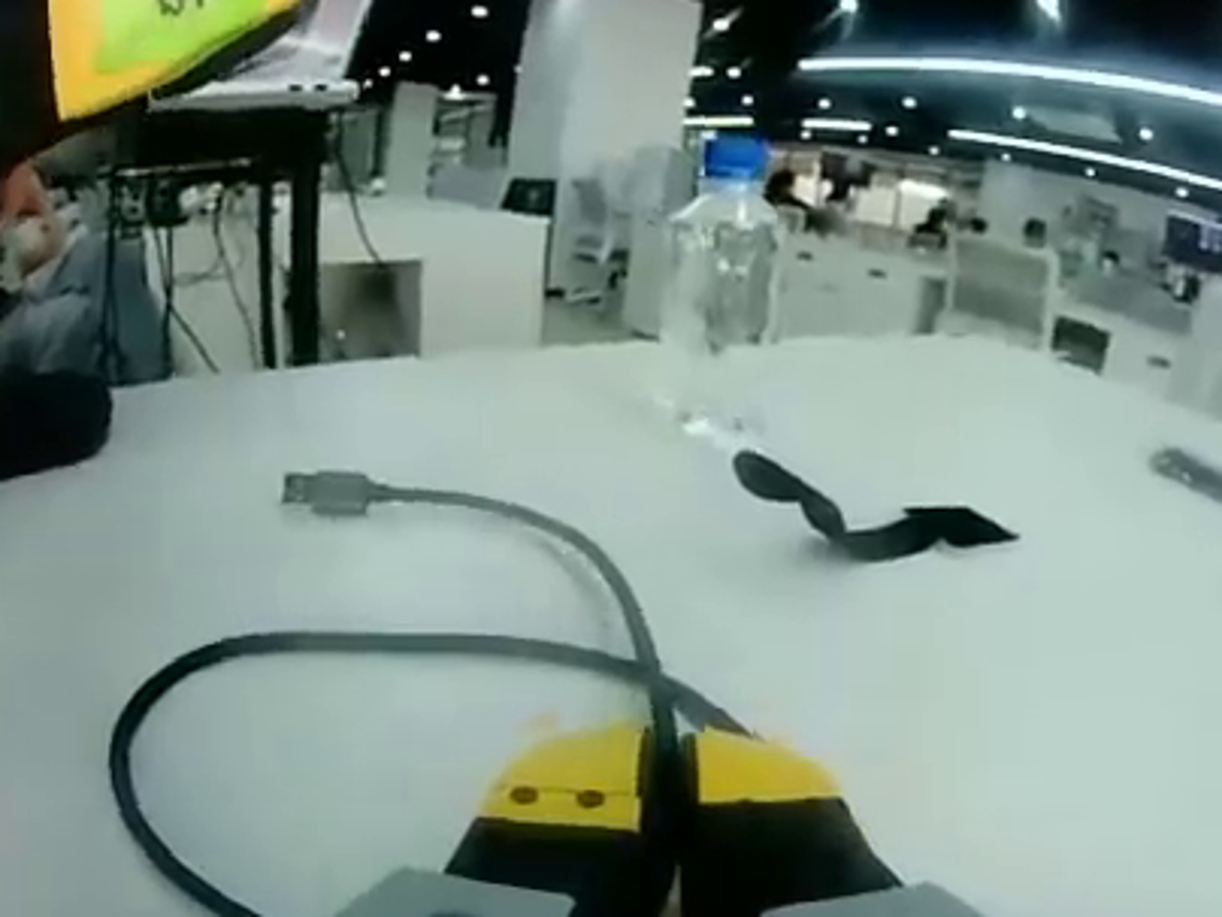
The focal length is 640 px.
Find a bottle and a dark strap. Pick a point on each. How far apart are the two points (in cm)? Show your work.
Bottle: pixel (727, 237), depth ≈ 28.7 cm
Dark strap: pixel (766, 479), depth ≈ 19.4 cm
Gap in the image plane ≈ 10.2 cm
Depth gap = 28.7 - 19.4 = 9.3 cm
Straight-line distance = sqrt(gap in the image plane^2 + depth gap^2) = sqrt(10.2^2 + 9.3^2) = 13.8 cm
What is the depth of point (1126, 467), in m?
0.36
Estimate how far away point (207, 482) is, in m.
0.20
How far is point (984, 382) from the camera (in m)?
0.54
